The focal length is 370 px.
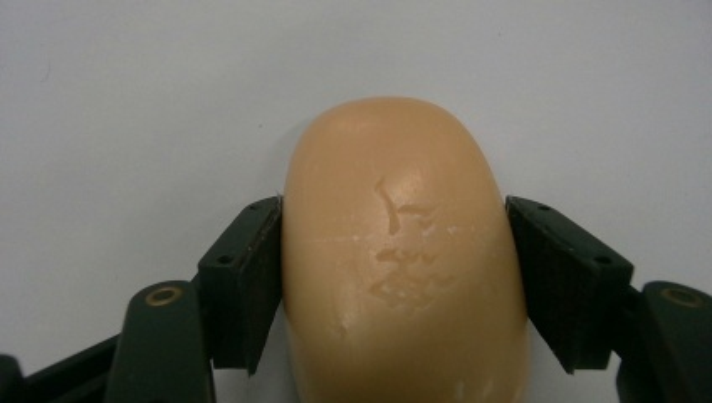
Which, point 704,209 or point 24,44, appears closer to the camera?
point 704,209

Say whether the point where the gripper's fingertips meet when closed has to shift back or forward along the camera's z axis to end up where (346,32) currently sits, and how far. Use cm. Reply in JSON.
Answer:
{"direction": "forward", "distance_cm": 2.2}

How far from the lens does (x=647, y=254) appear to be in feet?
0.35

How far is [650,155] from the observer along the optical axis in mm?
118

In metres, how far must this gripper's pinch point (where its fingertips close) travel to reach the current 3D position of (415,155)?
0.04

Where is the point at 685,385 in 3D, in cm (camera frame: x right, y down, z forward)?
(4.3, 2.4, 4.7)

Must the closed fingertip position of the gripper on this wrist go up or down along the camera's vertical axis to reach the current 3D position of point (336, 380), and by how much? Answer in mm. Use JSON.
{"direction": "down", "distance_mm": 25}

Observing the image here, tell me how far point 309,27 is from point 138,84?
0.213ft

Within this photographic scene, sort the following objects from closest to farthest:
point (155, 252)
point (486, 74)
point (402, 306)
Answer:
point (402, 306), point (155, 252), point (486, 74)

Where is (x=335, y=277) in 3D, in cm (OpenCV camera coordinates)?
(-0.4, 1.5, 7.1)

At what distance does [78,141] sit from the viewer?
12.0 cm

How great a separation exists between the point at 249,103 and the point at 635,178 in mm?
129

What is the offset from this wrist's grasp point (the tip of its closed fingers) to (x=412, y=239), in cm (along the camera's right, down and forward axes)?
(0.2, 0.0, -4.1)

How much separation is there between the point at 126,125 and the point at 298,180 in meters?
0.08

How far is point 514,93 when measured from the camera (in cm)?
12.6

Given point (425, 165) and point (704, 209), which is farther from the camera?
point (704, 209)

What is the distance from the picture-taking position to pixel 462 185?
0.08 metres

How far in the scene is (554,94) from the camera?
4.96 inches

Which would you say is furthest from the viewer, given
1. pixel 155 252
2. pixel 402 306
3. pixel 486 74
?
pixel 486 74

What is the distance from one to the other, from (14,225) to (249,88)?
0.08 m

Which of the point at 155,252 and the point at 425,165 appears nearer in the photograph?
the point at 425,165

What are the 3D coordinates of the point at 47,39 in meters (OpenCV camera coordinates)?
(-0.115, -0.061, 0.135)

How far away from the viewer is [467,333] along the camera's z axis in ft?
0.23

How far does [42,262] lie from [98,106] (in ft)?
0.18

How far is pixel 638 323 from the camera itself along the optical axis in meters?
0.06

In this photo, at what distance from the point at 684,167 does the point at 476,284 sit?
0.10 metres

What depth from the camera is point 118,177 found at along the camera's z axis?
11.6 centimetres
